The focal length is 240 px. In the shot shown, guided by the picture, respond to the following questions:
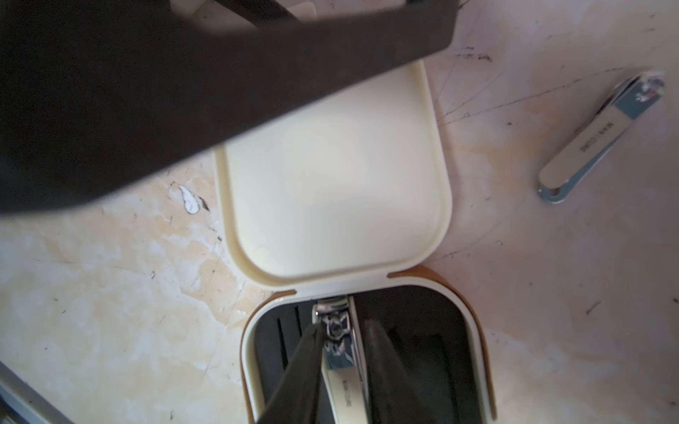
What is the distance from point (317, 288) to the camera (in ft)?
0.363

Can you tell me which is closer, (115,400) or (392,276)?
(392,276)

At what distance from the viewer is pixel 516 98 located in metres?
0.113

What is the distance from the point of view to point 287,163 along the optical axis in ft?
0.394

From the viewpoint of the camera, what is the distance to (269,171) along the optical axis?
0.399ft

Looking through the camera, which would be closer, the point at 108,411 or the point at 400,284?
the point at 400,284

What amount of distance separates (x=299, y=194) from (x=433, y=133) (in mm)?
71

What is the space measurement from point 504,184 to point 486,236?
2.5 cm

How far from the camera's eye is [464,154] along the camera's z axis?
0.383 ft

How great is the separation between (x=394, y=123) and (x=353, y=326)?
0.291 ft

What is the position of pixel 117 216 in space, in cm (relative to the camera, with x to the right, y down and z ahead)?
(-13.2, 0.4, 14.2)

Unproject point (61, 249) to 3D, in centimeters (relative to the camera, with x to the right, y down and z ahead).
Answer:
(-17.3, 2.3, 14.8)

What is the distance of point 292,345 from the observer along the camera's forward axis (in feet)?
0.365

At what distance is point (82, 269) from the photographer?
146 millimetres

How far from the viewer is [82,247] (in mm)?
145

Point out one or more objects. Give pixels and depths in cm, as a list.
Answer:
- cream clipper (341, 366): 9.8 cm
- open cream case (331, 176): 11.7 cm

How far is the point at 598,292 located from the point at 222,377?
196mm
